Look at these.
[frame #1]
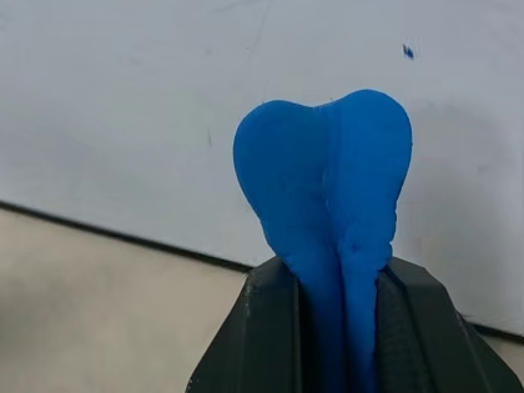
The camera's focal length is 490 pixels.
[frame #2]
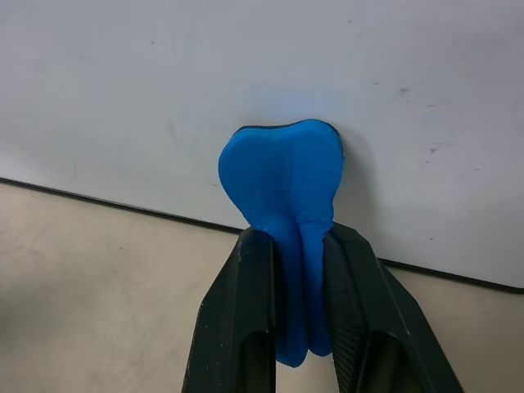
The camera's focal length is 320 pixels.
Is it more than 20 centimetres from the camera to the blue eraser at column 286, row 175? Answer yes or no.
No.
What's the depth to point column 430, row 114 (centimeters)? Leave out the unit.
7.9
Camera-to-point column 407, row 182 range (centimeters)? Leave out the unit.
9.7
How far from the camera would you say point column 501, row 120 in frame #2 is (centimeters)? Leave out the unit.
7.7
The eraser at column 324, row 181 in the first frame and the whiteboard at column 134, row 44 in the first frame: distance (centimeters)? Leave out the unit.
9.6
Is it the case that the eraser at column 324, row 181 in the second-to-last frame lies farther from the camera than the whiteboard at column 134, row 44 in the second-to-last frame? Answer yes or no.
No.
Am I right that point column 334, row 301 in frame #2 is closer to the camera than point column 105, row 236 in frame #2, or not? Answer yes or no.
Yes.
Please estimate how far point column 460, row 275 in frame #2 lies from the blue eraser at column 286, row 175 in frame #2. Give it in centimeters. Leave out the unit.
8.6
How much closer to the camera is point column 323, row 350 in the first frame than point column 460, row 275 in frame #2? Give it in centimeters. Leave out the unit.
3.9
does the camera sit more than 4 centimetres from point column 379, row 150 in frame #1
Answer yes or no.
Yes.
